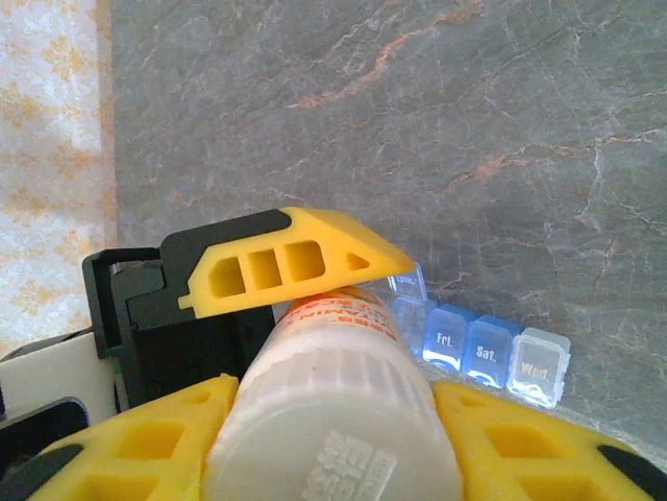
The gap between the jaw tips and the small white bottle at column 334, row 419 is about 31 millimetres.
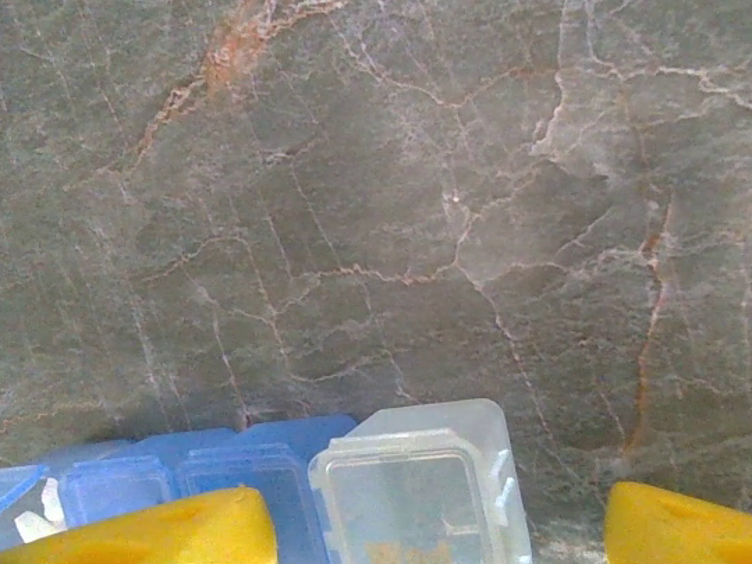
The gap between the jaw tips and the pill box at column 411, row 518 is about 15 millimetres.
